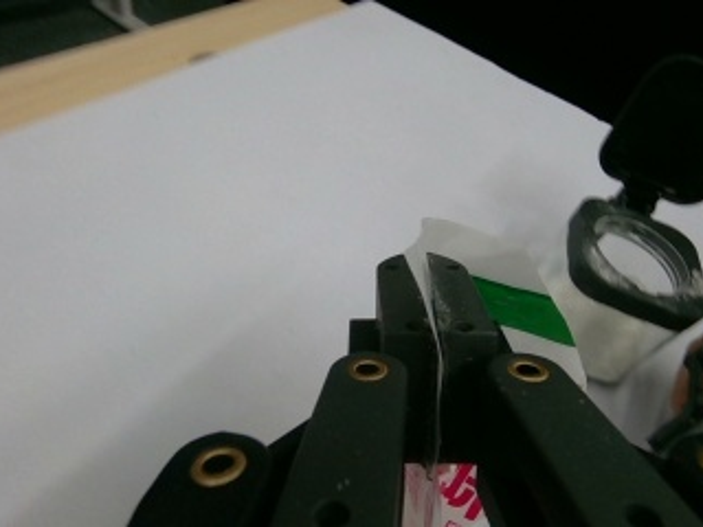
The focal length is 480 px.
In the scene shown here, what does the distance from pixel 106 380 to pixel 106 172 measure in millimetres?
155

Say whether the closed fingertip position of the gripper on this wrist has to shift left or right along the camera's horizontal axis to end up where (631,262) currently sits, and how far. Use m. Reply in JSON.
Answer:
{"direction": "right", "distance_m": 0.140}

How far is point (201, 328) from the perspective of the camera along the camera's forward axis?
26.9 centimetres

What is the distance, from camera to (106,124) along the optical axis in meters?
0.360

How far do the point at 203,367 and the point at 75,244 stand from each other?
0.112 meters

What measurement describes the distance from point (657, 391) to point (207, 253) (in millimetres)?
303

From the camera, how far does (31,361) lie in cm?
24.0

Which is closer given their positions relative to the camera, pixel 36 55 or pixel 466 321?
pixel 466 321

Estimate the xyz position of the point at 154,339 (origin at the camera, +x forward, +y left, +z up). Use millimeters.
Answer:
(260, 105, -40)

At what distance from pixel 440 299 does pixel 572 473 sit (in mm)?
44

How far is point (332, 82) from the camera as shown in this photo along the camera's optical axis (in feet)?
1.505

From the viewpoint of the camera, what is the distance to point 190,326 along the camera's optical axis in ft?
0.881

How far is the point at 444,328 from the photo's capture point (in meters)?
0.082

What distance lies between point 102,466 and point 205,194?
183 mm

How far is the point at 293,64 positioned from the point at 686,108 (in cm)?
33.9

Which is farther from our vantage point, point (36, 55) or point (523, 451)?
point (36, 55)

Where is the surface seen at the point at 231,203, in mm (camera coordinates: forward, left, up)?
(335, 82, 42)

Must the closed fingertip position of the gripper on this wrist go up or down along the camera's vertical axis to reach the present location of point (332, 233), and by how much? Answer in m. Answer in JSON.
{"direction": "up", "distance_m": 0.028}

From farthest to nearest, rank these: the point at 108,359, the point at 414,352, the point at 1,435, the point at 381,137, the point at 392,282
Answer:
the point at 381,137, the point at 108,359, the point at 1,435, the point at 392,282, the point at 414,352

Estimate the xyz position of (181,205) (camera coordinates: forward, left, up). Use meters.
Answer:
(0.324, 0.113, 0.039)

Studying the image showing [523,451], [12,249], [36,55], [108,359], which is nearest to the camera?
[523,451]

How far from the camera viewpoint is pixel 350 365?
0.244ft

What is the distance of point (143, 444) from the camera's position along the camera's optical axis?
22.4cm

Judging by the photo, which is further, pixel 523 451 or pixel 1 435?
pixel 1 435

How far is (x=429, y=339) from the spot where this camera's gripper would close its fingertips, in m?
0.030

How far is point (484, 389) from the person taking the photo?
74 mm

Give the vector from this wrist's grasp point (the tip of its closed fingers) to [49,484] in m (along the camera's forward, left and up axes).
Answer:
(0.094, 0.143, -0.086)
